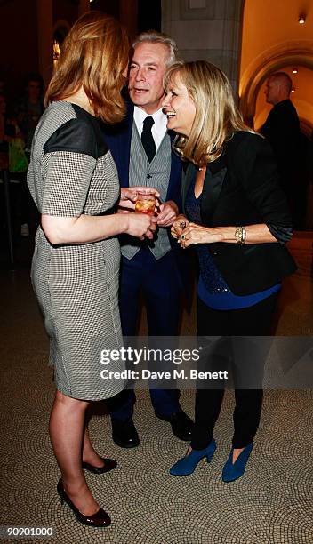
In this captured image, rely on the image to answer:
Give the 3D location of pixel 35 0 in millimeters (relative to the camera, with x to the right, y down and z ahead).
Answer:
(-2686, -6012, 10234)

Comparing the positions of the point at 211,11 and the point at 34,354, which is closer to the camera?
the point at 34,354

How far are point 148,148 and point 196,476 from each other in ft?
4.86

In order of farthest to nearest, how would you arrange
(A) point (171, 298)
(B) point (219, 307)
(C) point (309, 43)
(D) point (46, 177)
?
(C) point (309, 43)
(A) point (171, 298)
(B) point (219, 307)
(D) point (46, 177)

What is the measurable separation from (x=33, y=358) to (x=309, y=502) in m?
1.94

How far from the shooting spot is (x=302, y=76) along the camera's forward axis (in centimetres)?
1218

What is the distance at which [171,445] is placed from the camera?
2.27 m

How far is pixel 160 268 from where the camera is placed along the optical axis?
7.22ft

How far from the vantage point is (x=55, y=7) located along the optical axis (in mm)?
11180

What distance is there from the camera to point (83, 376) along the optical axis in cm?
153

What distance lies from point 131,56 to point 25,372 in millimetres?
2100

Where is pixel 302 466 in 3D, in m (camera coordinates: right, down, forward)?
(0.66, 0.88, 2.10)

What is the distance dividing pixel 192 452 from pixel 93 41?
5.53 feet

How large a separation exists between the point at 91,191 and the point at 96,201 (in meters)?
0.04

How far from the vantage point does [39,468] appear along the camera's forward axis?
2049 mm

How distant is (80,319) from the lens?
1.50m

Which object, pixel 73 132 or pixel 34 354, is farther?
pixel 34 354

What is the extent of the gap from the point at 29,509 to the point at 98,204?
4.04 ft

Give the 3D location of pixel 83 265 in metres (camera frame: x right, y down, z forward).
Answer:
(-0.23, -0.02, 1.48)

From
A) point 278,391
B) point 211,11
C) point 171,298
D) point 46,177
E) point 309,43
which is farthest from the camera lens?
point 309,43

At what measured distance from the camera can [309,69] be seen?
1091cm

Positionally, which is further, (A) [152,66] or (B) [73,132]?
(A) [152,66]

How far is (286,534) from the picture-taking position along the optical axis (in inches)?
67.4
